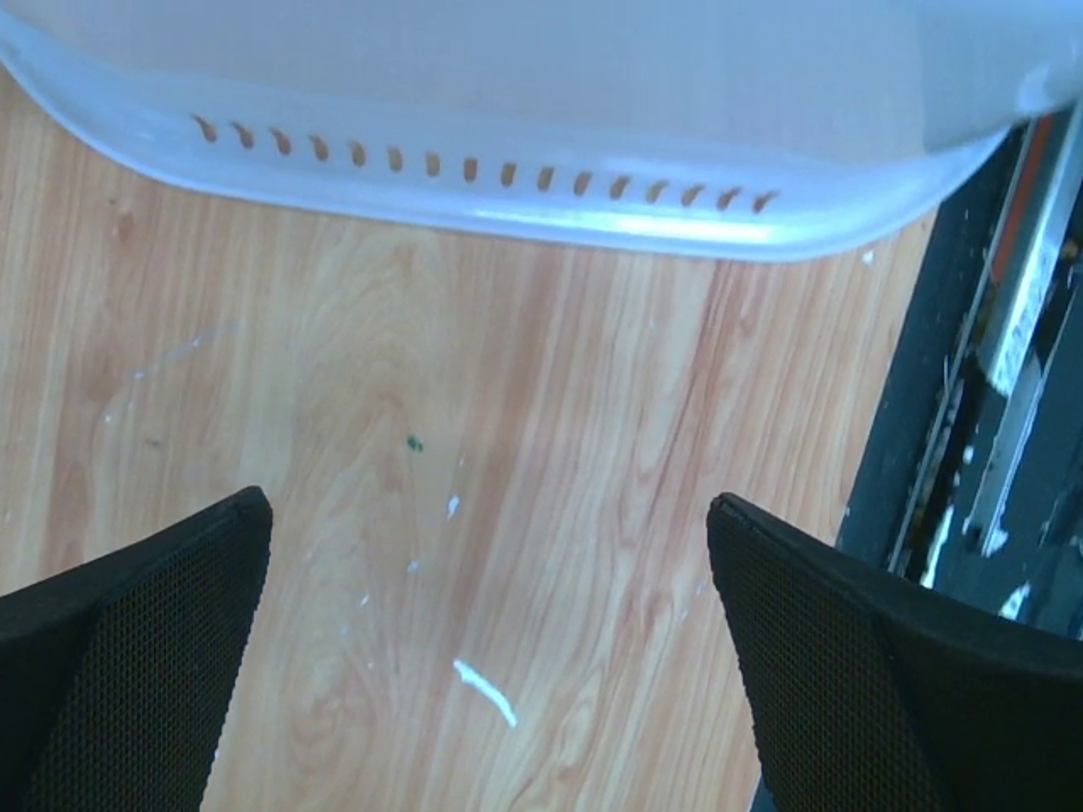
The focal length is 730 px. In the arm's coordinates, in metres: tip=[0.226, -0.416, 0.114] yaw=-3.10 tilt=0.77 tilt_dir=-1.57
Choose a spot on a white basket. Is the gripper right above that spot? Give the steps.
White basket: pixel (320, 105)
Spot straight below the gripper: (480, 436)
Error right in the picture ≈ -0.051 m
Error up in the picture ≈ 0.104 m
Picture right, in the arm's axes = (cos(yaw), sin(yaw)) = (cos(-3.10), sin(-3.10)) = (-0.999, -0.042)
Picture up, in the arm's axes = (-sin(yaw), cos(yaw)) = (0.042, -0.999)
Move = error right × picture right + error up × picture up = -0.051 × (-0.999, -0.042) + 0.104 × (0.042, -0.999) = (0.055, -0.102) m
Goal = tip + move = (0.226, -0.416) + (0.055, -0.102) = (0.281, -0.518) m
Length of the move = √(0.055² + (-0.102)²) = 0.116 m
Lined up (within 0.02 m)? 0.116 ≥ 0.02, so no
